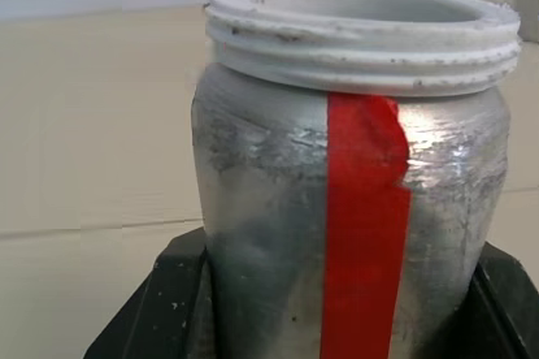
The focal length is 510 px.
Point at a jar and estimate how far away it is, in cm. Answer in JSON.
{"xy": [353, 223], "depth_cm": 6.0}
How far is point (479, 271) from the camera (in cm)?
7.3
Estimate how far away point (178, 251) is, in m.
0.077
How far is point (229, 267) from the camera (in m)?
0.070
